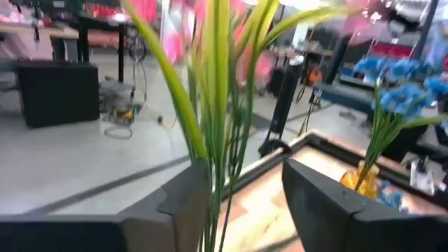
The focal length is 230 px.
(1) If the yellow vase at 367,188 were dragged vertically to the bottom of the photo, would the bottom-left quarter contain it?
Solution: No.
(2) If x were measured leftward from the right edge, which of the yellow vase at 367,188 and the image centre would have the higher x, the centre or the object?
Solution: The centre.
